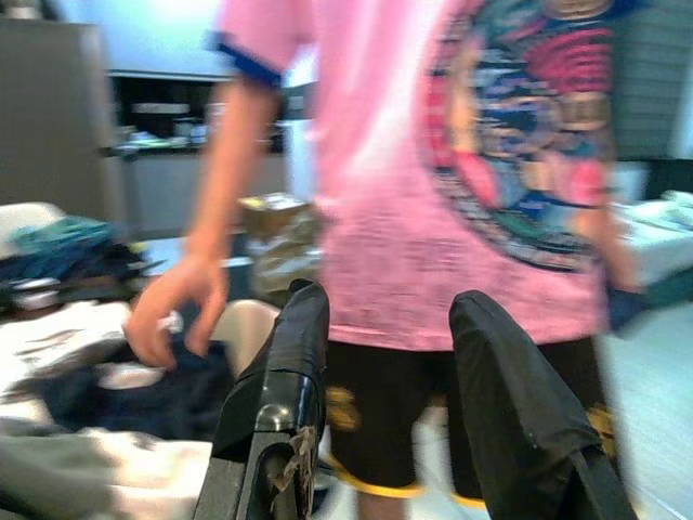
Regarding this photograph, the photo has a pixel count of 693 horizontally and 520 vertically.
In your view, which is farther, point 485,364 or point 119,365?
point 119,365

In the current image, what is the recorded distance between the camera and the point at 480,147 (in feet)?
1.44

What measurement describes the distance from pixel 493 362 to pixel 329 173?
43.6 cm

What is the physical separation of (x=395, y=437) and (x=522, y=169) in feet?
1.10

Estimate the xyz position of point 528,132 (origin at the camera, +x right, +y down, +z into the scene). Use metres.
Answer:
(0.183, -0.123, 0.438)

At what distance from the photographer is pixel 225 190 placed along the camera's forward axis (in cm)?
49.8

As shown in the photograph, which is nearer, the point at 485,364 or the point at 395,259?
the point at 485,364

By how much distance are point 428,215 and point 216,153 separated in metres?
0.26

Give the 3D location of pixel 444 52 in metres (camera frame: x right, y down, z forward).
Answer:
(0.096, -0.199, 0.428)

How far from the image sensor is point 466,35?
0.43 meters

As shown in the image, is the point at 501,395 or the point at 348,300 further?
the point at 348,300

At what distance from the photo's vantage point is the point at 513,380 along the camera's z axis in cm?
7.1

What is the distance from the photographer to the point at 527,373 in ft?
0.23

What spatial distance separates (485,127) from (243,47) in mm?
291

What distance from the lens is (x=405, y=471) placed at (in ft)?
1.73

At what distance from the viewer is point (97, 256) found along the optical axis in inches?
44.29

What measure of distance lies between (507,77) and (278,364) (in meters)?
0.44

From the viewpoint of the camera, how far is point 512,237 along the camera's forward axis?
1.452 ft

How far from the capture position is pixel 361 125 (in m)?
0.46

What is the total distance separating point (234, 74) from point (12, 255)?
0.97 metres

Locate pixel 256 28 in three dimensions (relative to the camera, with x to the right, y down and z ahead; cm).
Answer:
(-10.5, -26.0, 50.0)
